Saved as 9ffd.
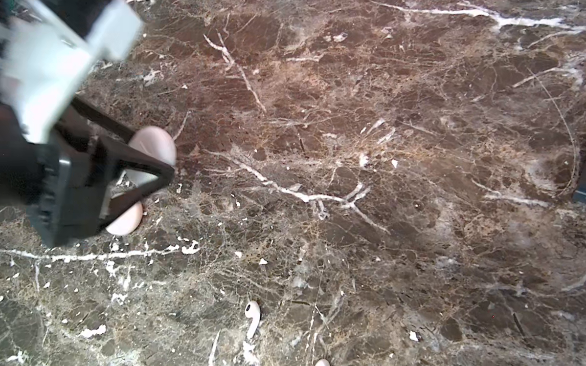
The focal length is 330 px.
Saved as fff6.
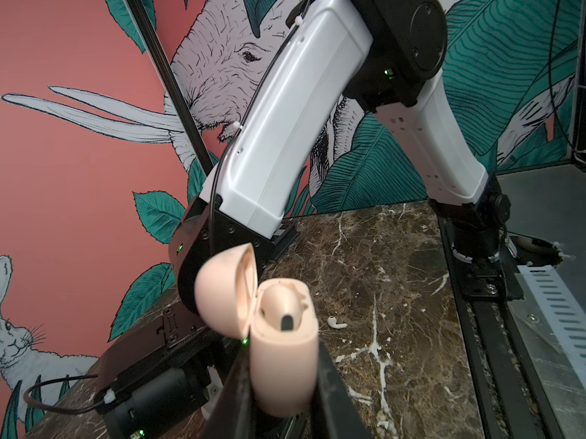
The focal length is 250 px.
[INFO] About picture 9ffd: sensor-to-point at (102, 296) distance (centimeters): 34
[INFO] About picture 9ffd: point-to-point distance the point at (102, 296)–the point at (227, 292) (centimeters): 15
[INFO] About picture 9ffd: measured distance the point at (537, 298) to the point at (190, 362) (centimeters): 31
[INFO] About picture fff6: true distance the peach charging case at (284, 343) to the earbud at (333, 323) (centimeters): 39
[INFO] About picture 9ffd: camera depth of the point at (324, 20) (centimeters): 46
